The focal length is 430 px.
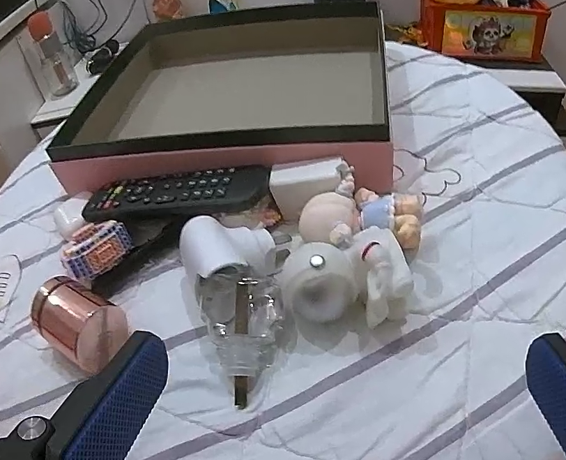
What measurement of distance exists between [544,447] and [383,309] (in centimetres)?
11.5

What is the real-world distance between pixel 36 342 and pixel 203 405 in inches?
5.53

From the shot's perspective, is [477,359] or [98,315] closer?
[477,359]

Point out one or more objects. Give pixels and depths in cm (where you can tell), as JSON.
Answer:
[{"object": "glass bottle", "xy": [240, 313]}, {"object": "pink brick toy", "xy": [97, 250], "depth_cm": 27.2}, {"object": "rose-gold tin", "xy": [77, 323], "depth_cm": 22.6}, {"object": "black remote", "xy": [178, 190], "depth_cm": 29.2}, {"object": "orange toy box", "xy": [481, 26], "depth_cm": 90.4}]

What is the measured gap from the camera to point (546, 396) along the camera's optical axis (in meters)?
0.087

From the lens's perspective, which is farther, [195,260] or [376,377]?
[195,260]

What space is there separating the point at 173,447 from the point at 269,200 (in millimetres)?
170

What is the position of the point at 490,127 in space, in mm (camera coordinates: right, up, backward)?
(175, 88, -329)

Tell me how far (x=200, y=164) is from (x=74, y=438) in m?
0.250

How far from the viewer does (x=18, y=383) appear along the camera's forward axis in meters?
0.245

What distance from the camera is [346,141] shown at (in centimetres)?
27.6

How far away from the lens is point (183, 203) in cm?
27.9

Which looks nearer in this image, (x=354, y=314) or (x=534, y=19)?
(x=354, y=314)

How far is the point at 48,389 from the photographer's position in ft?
0.786

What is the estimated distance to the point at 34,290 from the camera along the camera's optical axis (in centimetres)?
29.6

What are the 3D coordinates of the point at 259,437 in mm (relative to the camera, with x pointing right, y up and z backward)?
(-15, -107, -206)

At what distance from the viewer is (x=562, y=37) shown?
108.0cm

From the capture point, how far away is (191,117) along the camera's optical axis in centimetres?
40.3
